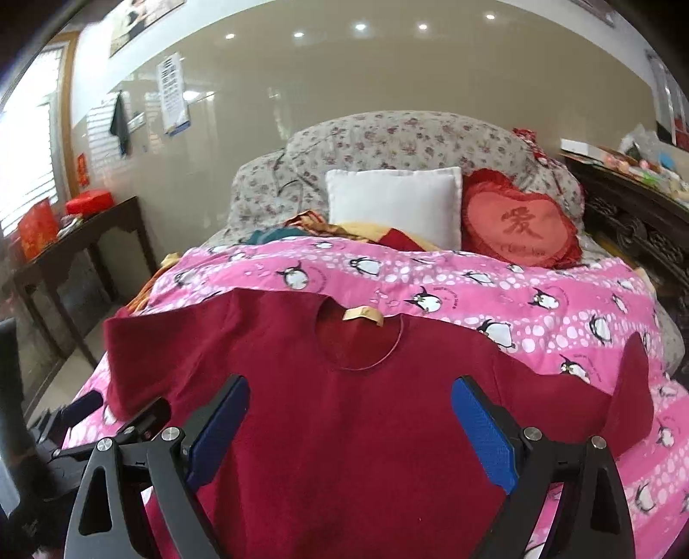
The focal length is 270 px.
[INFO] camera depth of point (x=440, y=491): 16.1 centimetres.
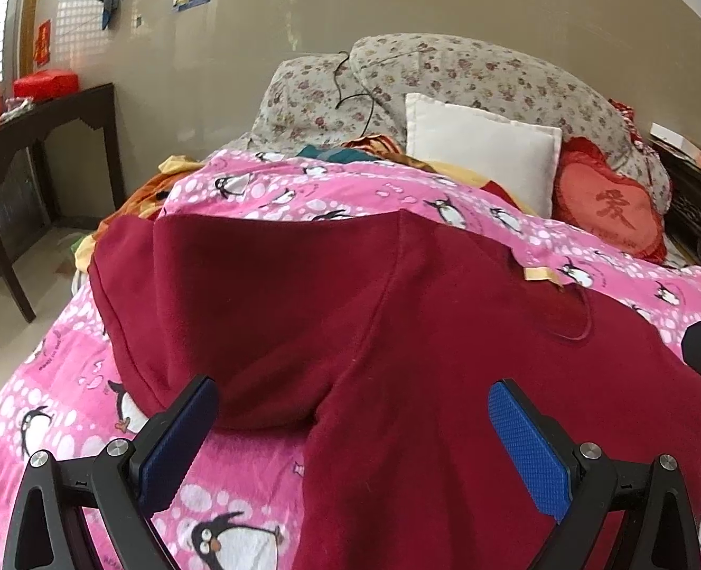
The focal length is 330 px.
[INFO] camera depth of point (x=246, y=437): 17.8 centimetres.
